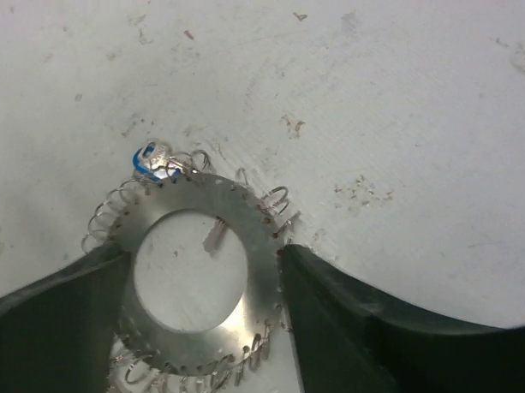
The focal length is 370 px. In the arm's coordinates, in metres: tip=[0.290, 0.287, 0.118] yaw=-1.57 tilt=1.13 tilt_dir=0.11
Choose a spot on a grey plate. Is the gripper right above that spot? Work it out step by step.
Grey plate: pixel (186, 351)
Where the gripper would land: (243, 271)
Offset right in the image ~ -0.040 m
Offset up in the image ~ -0.054 m
Image right, in the arm's axes = (cos(yaw), sin(yaw)) = (cos(-1.57), sin(-1.57)) = (0.001, -1.000)
Image up, in the arm's axes = (-sin(yaw), cos(yaw)) = (1.000, 0.001)
Move = offset right * image right + offset up * image up = -0.040 * (0.001, -1.000) + (-0.054) * (1.000, 0.001) = (-0.054, 0.040) m
Target = tip + move = (0.290, 0.287) + (-0.054, 0.040) = (0.236, 0.327) m
Distance to move = sqrt((-0.054)**2 + 0.040**2) = 0.067 m
Lined up (within 0.02 m)? 0.067 >= 0.02, so no
